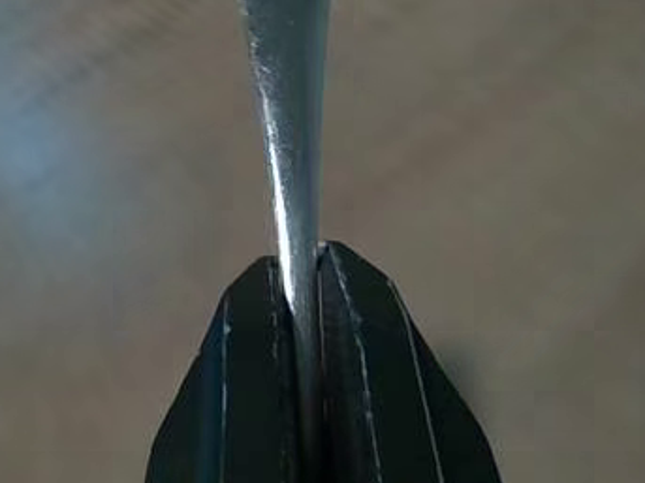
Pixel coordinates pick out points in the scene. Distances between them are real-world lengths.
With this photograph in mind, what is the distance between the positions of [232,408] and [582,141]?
19.2 centimetres

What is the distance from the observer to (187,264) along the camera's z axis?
23.7 centimetres

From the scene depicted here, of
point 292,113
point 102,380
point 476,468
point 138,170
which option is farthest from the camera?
point 138,170

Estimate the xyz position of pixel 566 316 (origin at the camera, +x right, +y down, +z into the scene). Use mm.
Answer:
(59, 18, 198)

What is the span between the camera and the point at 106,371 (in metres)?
0.21

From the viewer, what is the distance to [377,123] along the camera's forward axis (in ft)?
0.87

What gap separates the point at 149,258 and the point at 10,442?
0.225ft

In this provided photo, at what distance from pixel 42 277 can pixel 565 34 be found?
0.652 ft

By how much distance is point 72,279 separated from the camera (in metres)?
0.24

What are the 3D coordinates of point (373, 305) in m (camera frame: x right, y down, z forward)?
(0.006, 0.007, 0.089)

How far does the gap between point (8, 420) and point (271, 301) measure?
0.15 metres

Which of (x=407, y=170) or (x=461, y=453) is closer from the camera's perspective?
(x=461, y=453)

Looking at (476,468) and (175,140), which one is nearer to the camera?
(476,468)

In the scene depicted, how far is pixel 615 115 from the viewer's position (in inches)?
9.66

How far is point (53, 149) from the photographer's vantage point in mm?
297

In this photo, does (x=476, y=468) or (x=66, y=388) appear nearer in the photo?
(x=476, y=468)

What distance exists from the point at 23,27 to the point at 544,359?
0.31 meters

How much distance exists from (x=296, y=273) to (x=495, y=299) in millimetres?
120

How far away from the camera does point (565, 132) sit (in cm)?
24.4

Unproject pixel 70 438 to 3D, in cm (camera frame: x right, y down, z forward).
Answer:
(-6.6, 5.2, 20.2)

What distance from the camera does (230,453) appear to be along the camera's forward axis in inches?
2.77

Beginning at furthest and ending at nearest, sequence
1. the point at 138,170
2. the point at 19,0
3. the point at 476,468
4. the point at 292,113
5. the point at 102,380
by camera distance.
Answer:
the point at 19,0
the point at 138,170
the point at 102,380
the point at 292,113
the point at 476,468

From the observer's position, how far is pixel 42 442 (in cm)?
20.3
